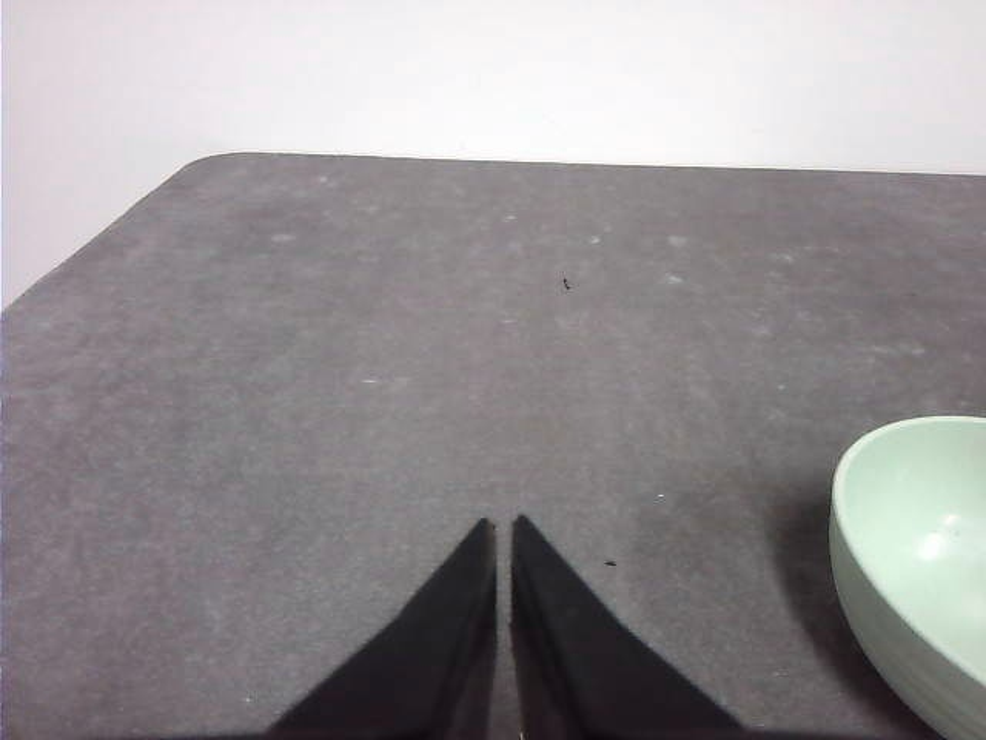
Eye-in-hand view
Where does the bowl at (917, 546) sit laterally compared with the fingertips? 0.159 m right
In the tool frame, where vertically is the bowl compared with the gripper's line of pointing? 0.088 m down
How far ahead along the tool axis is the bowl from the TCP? 0.126 m
